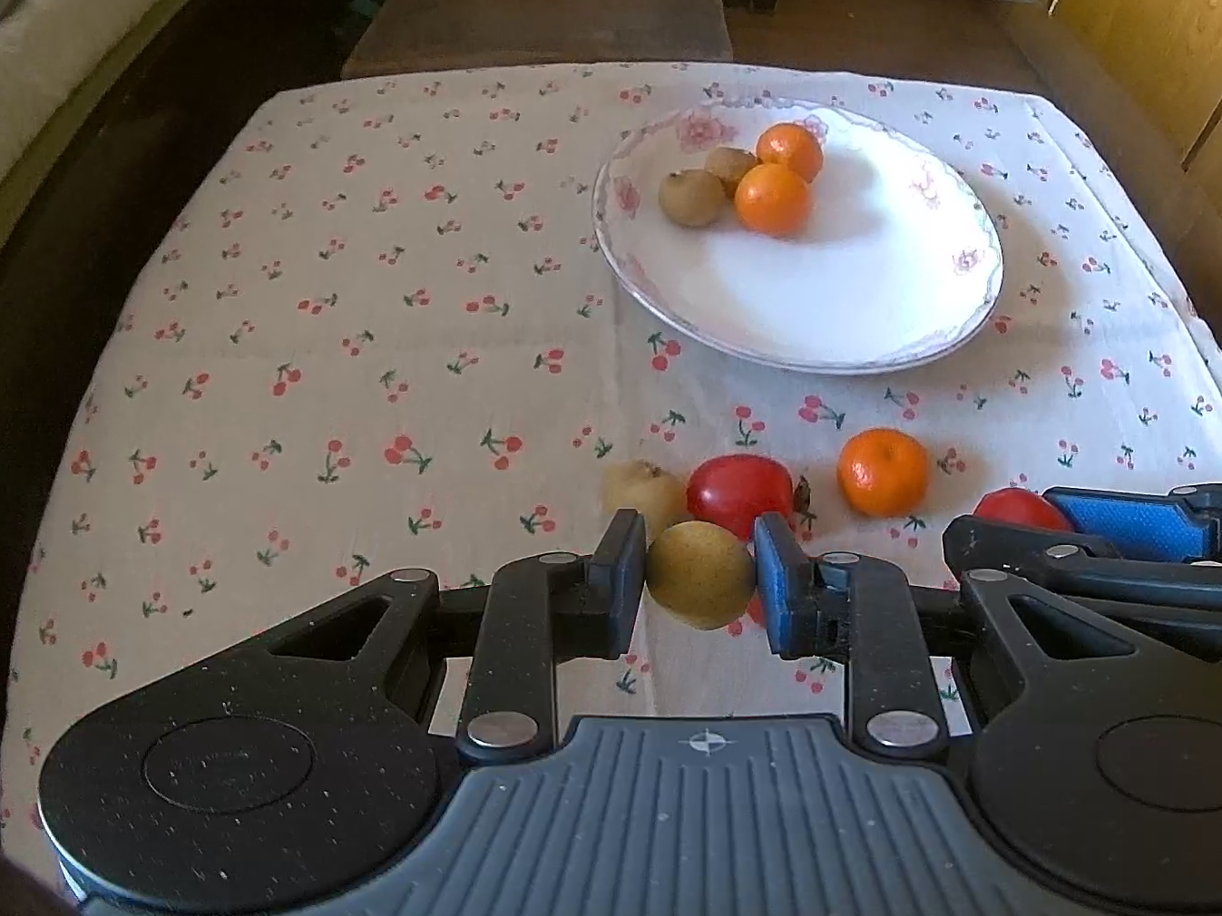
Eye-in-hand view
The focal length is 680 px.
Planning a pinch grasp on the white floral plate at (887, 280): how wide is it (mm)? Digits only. 183
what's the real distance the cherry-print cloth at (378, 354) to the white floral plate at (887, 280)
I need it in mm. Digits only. 229
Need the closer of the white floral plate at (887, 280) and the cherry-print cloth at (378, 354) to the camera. cherry-print cloth
